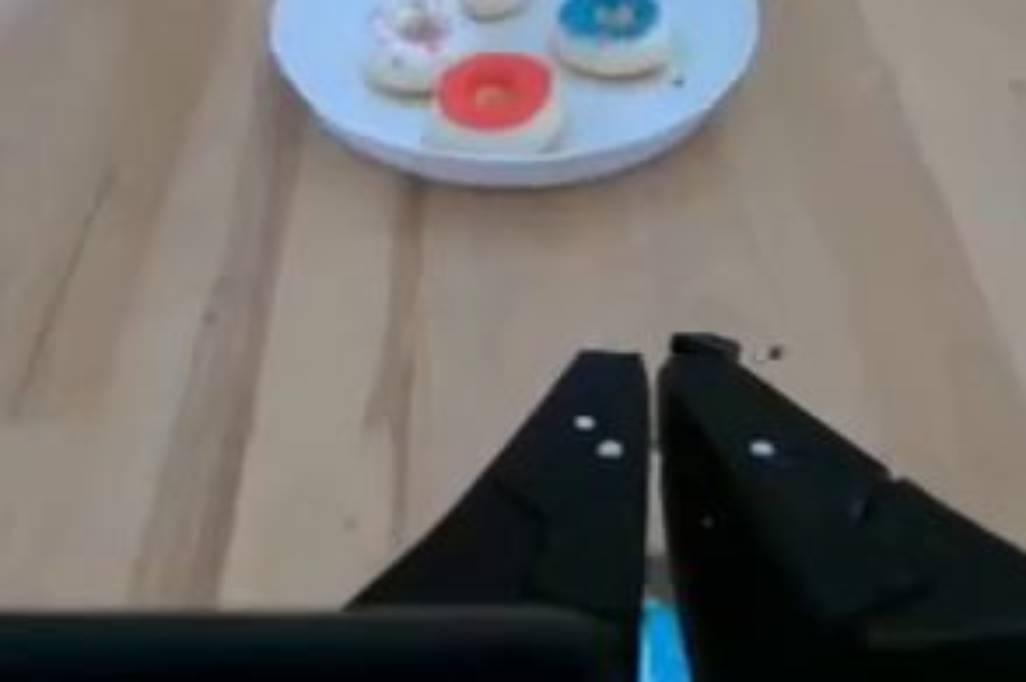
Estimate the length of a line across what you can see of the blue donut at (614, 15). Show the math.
Physical size ~ 3.9 cm
Edges: (562, 8), (660, 8)
Size in pixels = 660 - 562 = 98 px
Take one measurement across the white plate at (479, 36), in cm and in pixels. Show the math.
Physical size ~ 18.9 cm
Edges: (271, 36), (754, 36)
Size in pixels = 754 - 271 = 483 px
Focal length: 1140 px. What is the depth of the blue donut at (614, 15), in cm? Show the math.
Distance = focal length * physical size / size in pixels = 1140 * 3.9 / 98 = 45.4 cm
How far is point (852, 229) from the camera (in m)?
0.393
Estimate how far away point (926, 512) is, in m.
0.070
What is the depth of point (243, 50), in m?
0.479
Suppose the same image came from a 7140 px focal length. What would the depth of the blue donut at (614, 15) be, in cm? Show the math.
Distance = focal length * physical size / size in pixels = 7140 * 3.9 / 98 = 284.1 cm
